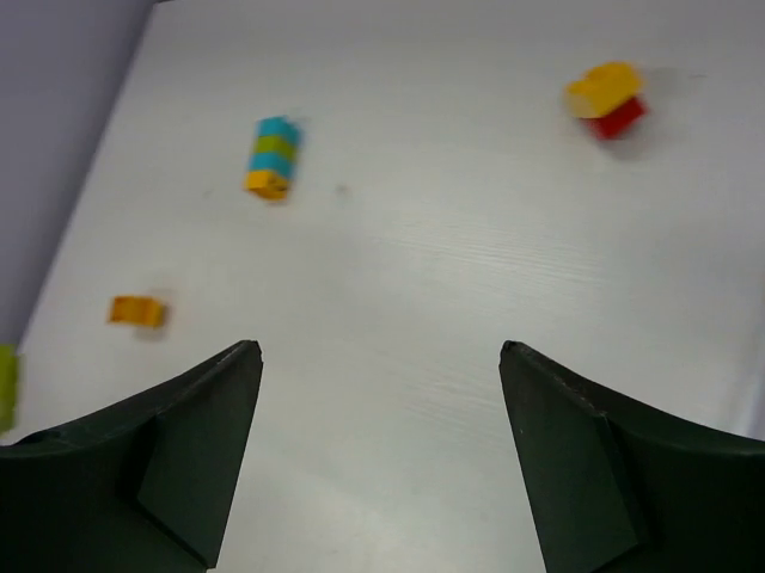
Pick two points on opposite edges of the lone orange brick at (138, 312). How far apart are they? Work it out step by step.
True size ≈ 3.4 cm
Edges: (137, 326), (141, 295)
Apparent size = √((141 - 137)² + (326 - 295)²) = 31 px
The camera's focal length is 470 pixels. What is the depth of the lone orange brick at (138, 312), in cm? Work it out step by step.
Distance from the camera = focal length × true size / apparent size = 470 × 3.4 / 31 = 51.5 cm
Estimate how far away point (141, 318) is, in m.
0.514
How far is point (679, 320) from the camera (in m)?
0.295
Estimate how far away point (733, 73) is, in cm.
31.4
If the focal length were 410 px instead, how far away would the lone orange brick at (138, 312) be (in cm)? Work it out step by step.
Distance from the camera = focal length × true size / apparent size = 410 × 3.4 / 31 = 45.0 cm
